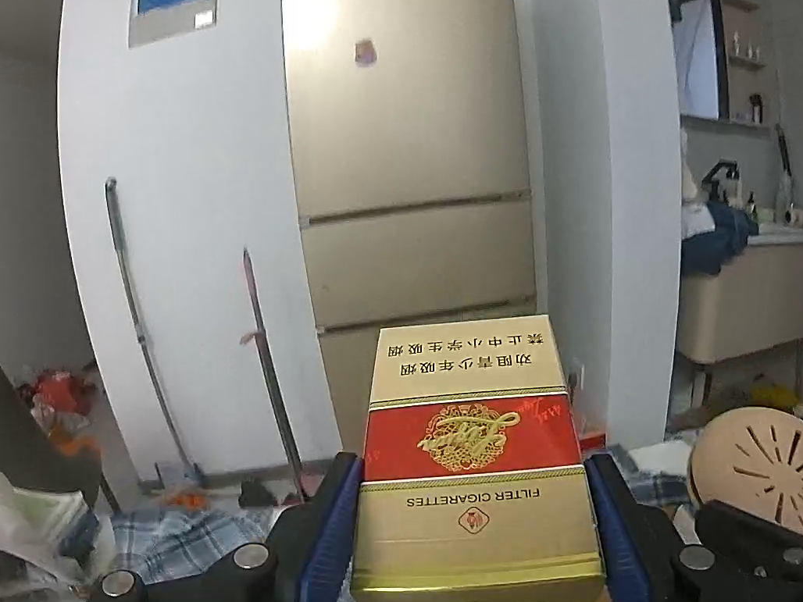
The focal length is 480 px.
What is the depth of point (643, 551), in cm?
8.0
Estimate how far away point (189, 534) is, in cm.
35.5
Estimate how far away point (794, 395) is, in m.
1.940
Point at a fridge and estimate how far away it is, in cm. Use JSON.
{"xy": [406, 119], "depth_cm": 94.8}
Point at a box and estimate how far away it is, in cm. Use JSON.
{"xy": [476, 521], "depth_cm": 10.5}
